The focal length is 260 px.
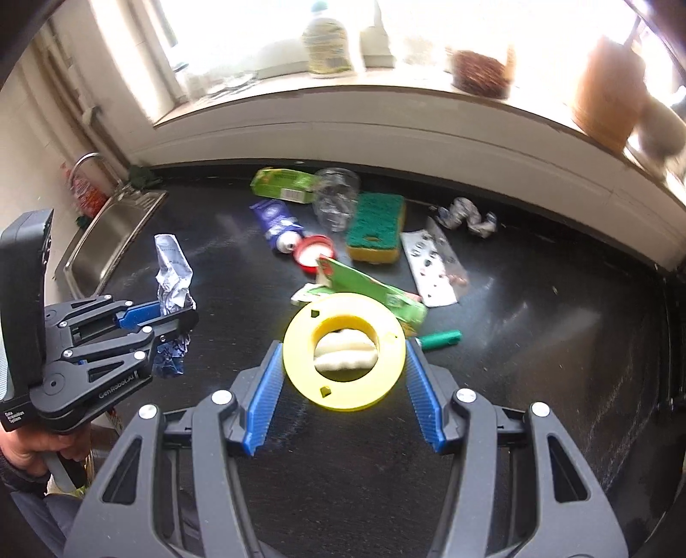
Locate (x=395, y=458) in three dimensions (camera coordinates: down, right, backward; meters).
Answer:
(0.173, 0.050, -0.212)

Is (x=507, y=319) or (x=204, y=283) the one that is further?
(x=204, y=283)

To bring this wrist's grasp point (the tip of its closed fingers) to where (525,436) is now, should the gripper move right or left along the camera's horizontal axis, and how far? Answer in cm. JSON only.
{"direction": "right", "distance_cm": 5.5}

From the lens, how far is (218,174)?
501 mm

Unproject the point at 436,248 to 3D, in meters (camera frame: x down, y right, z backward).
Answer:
(-0.041, 0.114, -0.313)

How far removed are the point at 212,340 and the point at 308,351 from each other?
0.256 metres

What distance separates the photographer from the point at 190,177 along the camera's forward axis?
0.544 meters

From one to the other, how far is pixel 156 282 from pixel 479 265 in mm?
514

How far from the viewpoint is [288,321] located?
0.306m

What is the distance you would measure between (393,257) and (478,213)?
13.5cm

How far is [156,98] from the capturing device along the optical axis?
1.298ft

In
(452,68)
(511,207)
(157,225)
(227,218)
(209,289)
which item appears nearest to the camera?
(452,68)

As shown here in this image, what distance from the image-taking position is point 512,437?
6.0 cm

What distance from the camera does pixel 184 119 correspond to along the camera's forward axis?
38.5 cm

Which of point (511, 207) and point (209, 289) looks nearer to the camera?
point (511, 207)

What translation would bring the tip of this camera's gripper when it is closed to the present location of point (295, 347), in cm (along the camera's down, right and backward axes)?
(-0.6, -2.4, 1.3)

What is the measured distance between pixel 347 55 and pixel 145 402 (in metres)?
0.559

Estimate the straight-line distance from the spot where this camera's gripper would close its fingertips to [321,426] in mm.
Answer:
160

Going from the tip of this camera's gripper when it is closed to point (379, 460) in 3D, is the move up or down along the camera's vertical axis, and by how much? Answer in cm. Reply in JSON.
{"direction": "down", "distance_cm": 13.9}

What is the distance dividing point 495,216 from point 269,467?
40.7cm

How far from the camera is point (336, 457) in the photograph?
222 millimetres

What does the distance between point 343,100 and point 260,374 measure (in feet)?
1.074

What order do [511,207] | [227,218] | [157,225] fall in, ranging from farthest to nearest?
[157,225] → [227,218] → [511,207]

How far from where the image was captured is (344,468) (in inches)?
8.48

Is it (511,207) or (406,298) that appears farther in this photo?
(511,207)

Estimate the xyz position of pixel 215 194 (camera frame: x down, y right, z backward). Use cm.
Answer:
(-17.9, -26.5, -47.4)

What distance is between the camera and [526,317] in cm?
25.4
